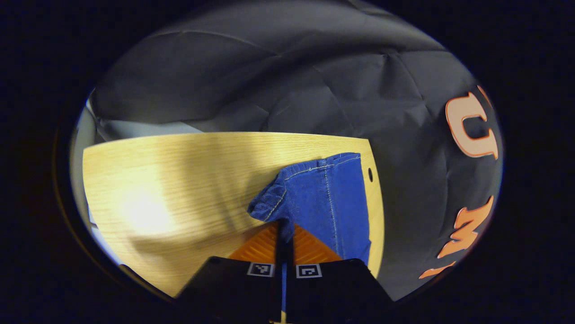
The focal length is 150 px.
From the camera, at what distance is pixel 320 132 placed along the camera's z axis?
70.7cm

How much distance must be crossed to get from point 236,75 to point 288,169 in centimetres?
52.5

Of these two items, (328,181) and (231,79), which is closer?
(328,181)

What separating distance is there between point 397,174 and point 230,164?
0.696m

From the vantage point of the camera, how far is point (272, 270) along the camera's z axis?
61mm

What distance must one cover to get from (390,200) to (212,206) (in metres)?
0.759

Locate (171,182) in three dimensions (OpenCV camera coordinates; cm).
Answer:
(-9.8, 1.6, 9.2)

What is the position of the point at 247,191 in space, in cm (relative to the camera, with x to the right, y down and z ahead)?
(-4.1, 3.1, 14.2)

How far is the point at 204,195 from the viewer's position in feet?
0.363

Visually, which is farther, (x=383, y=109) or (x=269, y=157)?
(x=383, y=109)

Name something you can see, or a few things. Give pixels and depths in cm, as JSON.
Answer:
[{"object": "jeans", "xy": [321, 198], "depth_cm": 22.0}]

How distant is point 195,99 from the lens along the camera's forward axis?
510 mm

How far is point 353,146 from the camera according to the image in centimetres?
40.1

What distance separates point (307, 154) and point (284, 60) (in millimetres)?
462

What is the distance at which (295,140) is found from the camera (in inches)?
8.33

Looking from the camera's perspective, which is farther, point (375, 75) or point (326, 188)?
point (375, 75)

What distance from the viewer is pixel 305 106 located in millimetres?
644

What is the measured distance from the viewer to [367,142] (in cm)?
58.1
